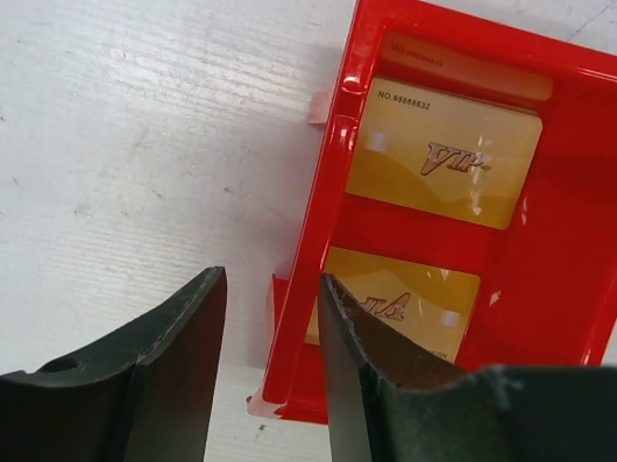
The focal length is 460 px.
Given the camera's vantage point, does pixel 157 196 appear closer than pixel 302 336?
No

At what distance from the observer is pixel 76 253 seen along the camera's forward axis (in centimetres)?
22.3

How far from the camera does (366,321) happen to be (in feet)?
0.333

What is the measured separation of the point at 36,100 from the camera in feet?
0.673

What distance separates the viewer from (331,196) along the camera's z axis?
0.148 meters

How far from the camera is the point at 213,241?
228 mm

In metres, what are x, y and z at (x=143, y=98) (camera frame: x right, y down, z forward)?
(-0.077, -0.062, 0.210)

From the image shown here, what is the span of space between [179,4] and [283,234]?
11.7 cm

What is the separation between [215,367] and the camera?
0.136 meters

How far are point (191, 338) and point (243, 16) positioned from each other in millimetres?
160

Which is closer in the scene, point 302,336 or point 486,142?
point 302,336

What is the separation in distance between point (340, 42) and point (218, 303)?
139 millimetres

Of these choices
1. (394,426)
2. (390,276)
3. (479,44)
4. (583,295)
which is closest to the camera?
(394,426)

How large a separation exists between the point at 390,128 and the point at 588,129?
7.9 centimetres

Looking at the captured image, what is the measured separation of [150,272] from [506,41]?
0.601ft

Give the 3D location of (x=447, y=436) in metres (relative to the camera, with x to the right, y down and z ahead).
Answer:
(0.012, 0.019, 0.042)

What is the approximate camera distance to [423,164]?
217 mm

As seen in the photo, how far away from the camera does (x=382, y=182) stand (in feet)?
0.710

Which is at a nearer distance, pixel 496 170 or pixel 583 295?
pixel 583 295

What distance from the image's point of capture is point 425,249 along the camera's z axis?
0.234m

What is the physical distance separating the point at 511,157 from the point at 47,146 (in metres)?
0.222

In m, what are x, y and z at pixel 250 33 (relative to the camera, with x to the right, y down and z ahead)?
(-0.027, -0.091, 0.208)

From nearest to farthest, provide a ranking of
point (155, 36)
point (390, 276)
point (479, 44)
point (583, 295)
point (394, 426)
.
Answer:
point (394, 426), point (479, 44), point (583, 295), point (155, 36), point (390, 276)
